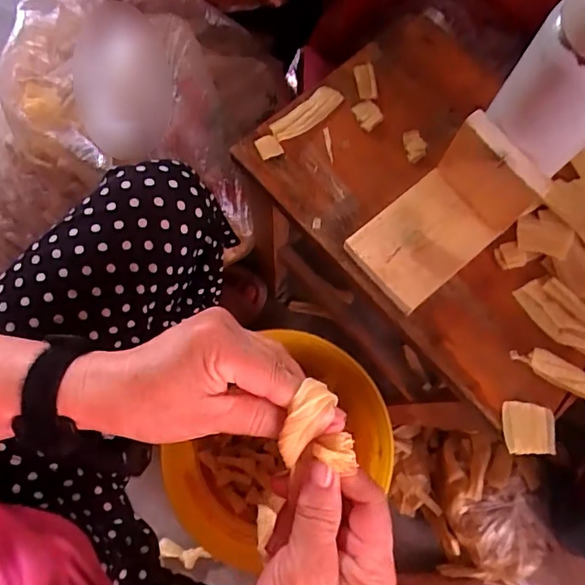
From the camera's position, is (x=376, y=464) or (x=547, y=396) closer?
(x=547, y=396)

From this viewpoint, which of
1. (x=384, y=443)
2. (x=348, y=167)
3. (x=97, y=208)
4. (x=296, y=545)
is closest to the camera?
(x=296, y=545)

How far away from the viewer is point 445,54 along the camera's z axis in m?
0.515

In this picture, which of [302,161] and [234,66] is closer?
[302,161]

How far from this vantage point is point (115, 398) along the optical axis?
0.263 m

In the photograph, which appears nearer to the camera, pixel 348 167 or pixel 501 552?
pixel 348 167

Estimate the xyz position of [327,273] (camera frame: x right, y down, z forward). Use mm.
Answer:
(55, -32, 815)

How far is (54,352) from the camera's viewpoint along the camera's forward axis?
0.281m

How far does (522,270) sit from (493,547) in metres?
0.465

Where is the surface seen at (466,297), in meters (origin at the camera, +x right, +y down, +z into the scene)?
(0.143, 0.004, 0.424)

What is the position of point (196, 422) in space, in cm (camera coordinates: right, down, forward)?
(-5.0, 6.7, 26.4)

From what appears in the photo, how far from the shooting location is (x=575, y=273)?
1.372ft

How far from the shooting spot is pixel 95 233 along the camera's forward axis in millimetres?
386

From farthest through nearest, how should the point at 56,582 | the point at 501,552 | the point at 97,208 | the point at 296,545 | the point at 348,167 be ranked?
the point at 501,552 > the point at 348,167 > the point at 97,208 > the point at 56,582 > the point at 296,545

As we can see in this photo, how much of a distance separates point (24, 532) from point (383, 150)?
39.9 centimetres

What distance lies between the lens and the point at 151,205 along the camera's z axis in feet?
1.294

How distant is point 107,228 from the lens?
0.388 m

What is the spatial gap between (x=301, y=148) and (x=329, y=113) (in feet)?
0.140

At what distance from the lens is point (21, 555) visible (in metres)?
0.300

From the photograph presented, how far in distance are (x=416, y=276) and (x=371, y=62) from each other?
22.7cm

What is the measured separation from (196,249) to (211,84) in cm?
21.7

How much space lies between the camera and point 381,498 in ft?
0.897

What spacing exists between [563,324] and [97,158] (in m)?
0.478
